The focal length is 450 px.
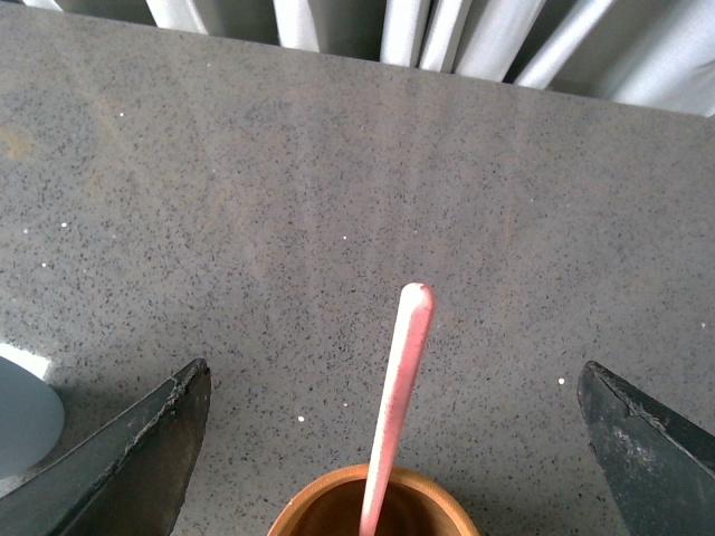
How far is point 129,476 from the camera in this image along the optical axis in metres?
0.070

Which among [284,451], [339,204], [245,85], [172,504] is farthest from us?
[245,85]

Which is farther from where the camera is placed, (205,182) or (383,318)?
(205,182)

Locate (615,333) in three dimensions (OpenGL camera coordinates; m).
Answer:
(0.186, -0.044, -0.319)

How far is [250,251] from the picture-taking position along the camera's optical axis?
1.102 ft

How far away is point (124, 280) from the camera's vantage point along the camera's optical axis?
32.2cm

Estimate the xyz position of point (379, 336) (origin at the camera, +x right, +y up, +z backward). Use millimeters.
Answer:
(15, -45, -312)

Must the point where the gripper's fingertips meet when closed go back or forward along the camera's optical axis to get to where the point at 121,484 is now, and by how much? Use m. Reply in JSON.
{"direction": "back", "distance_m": 0.033}

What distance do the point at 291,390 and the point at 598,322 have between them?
0.225 metres

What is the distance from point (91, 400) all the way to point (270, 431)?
11.9 centimetres

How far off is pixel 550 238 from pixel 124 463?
1.126 ft

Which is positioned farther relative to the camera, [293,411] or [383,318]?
[383,318]

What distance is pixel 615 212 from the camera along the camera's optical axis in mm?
362

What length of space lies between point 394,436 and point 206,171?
298 mm

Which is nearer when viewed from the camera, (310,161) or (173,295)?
(173,295)

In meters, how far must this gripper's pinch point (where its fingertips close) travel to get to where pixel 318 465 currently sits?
0.203

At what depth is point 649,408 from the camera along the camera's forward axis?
8.1 centimetres

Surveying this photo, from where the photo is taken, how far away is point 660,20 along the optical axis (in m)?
0.370

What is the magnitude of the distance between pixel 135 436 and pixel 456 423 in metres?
0.249

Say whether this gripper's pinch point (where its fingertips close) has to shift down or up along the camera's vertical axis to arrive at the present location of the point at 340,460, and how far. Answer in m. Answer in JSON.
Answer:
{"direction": "down", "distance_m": 0.095}

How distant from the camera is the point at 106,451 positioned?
69 millimetres

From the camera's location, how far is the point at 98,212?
0.344 meters

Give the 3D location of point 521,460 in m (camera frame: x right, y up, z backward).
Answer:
(0.104, -0.120, -0.281)

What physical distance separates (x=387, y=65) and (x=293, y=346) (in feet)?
0.926

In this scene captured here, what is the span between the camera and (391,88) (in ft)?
1.342

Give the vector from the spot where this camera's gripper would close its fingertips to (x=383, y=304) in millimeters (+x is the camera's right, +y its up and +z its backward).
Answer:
(11, -1, -222)

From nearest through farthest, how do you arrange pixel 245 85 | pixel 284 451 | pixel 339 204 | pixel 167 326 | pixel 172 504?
pixel 172 504 < pixel 284 451 < pixel 167 326 < pixel 339 204 < pixel 245 85
